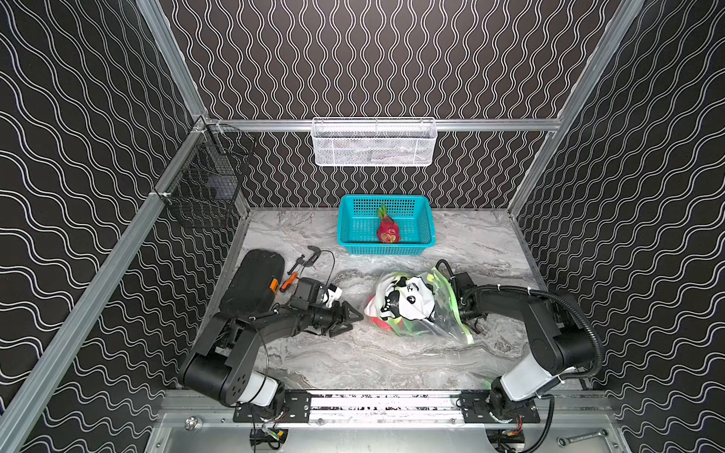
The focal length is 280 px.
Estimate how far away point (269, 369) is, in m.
0.83
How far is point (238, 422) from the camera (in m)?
0.74
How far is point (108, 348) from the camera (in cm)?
59.7
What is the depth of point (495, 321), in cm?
92.0
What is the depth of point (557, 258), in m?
0.98
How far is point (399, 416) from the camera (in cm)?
75.4
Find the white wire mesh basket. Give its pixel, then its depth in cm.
(372, 143), 105.3 cm
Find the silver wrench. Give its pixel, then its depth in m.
(562, 441), 0.710 m
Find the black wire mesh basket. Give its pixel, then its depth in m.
(210, 168), 1.025 m
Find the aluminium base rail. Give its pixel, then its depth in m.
(326, 409), 0.772 m
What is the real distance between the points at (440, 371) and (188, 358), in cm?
65.7
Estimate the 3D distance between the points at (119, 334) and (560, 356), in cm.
89.1
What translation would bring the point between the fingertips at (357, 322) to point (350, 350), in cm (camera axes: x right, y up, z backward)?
-2.1, -8.4, 0.5
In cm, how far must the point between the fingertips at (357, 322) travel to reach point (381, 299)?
10.6
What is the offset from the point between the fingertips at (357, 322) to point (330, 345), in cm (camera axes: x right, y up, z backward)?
-8.4, -7.3, -0.6
